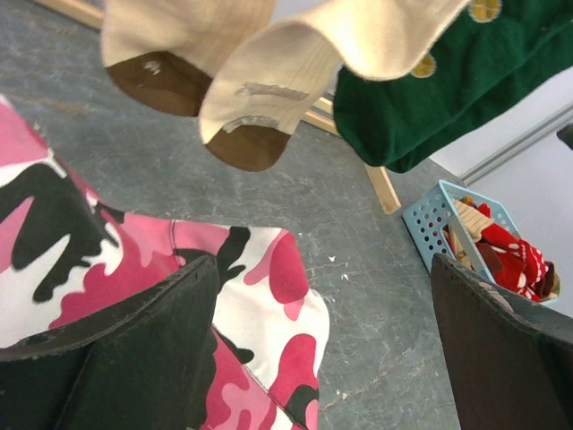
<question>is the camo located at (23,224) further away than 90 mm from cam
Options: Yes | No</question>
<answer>Yes</answer>
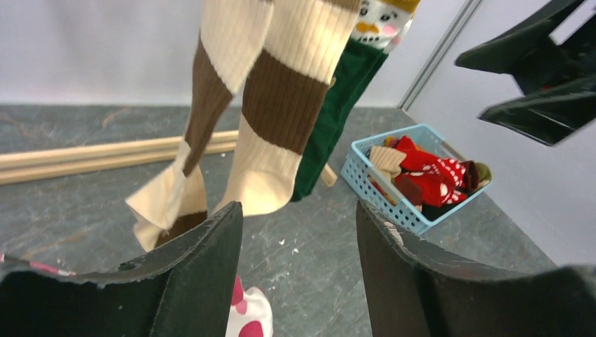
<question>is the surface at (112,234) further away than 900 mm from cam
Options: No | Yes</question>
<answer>No</answer>
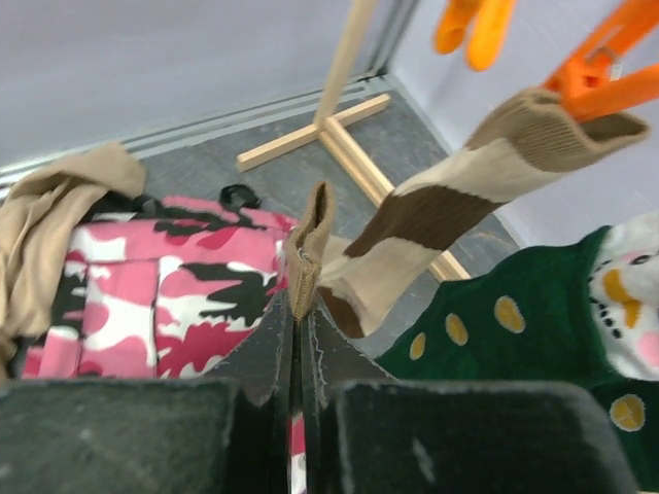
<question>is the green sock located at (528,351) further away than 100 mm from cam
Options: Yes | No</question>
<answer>Yes</answer>
